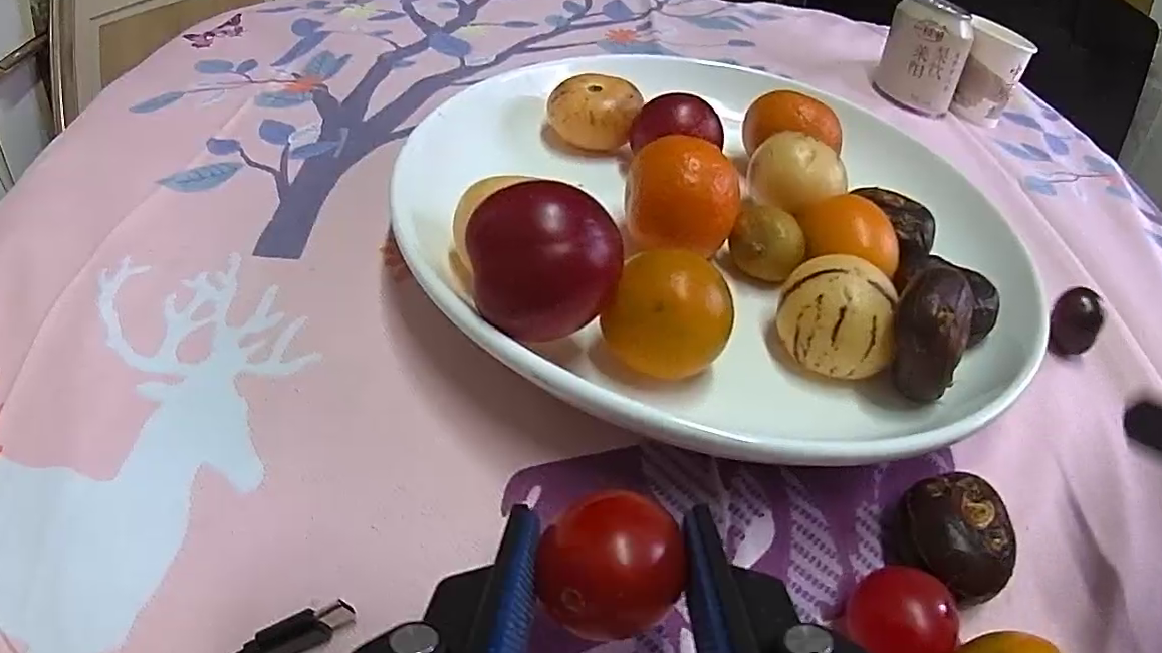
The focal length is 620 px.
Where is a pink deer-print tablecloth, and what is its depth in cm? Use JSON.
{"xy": [146, 356], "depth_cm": 17.2}
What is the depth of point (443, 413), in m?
0.18
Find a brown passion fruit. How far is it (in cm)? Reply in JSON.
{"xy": [959, 536], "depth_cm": 14.3}
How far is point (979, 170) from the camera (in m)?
0.35
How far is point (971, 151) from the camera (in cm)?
37.4
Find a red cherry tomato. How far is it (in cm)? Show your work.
Pixel: (610, 564)
Edges: (558, 516), (664, 616)
Size in the image = √((664 − 558)² + (616 − 516)²) = 146 px
True size ≈ 2.7 cm
Distance from the camera = focal length × true size ÷ size in the image = 620 × 2.7 ÷ 146 = 11.5 cm
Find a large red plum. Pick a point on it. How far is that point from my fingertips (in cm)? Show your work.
Where the fingertips would meet: at (606, 535), depth ≈ 13.1 cm
Large red plum: at (544, 260), depth ≈ 14.5 cm
Ahead = object depth − fingertip depth = 14.5 − 13.1 = 1.4 cm
Right of the fingertips ≈ -1.5 cm
Down from the fingertips ≈ -6.2 cm
Total distance = √(ahead² + right² + down²) = √(1.4² + (-1.5)² + (-6.2)²) = 6.5 cm
